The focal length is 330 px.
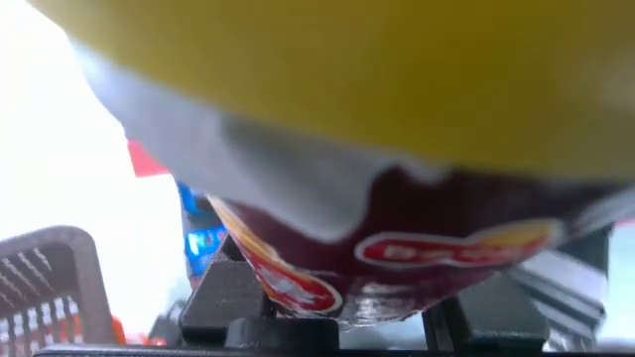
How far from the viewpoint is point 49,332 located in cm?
30.9

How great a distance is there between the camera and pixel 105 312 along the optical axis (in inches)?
10.41

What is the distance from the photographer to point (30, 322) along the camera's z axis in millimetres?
310

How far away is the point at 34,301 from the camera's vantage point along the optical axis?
12.40 inches

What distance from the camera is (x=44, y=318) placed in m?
0.314
